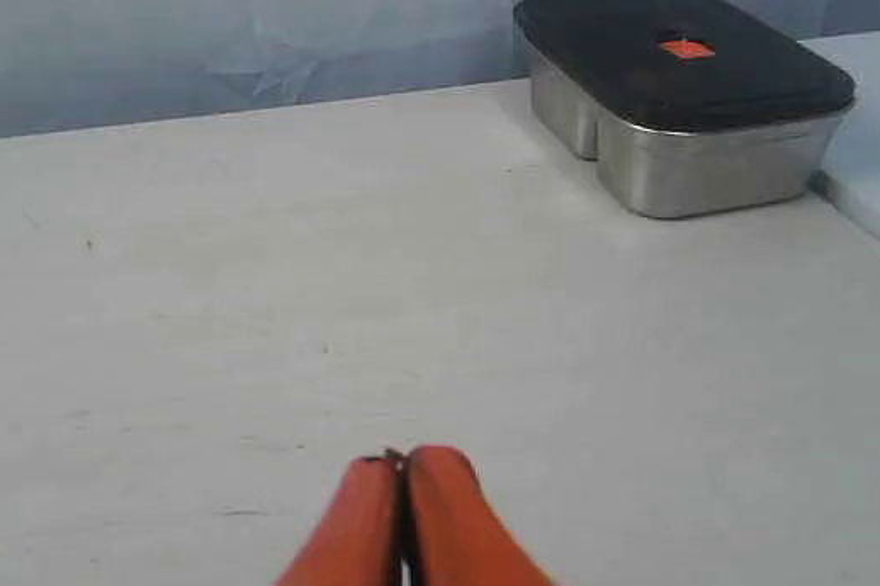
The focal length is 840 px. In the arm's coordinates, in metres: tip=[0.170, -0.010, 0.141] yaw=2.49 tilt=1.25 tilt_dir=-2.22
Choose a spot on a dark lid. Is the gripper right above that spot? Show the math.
Dark lid: pixel (675, 89)
Where the gripper would land: below the image
Offset right in the image ≈ 0.164 m
Offset up in the image ≈ 0.387 m
Image right, in the arm's axes = (cos(yaw), sin(yaw)) = (cos(2.49), sin(2.49)) = (-0.795, 0.606)
Image up, in the arm's axes = (-sin(yaw), cos(yaw)) = (-0.606, -0.795)
Move = offset right * image right + offset up * image up = 0.164 * (-0.795, 0.606) + 0.387 * (-0.606, -0.795) = (-0.365, -0.208) m
New position = tip + move = (0.170, -0.010) + (-0.365, -0.208) = (-0.195, -0.218) m
Distance to move = sqrt((-0.365)^2 + (-0.208)^2) = 0.420 m
Lined up (within 0.02 m)? 0.420 >= 0.02, so no
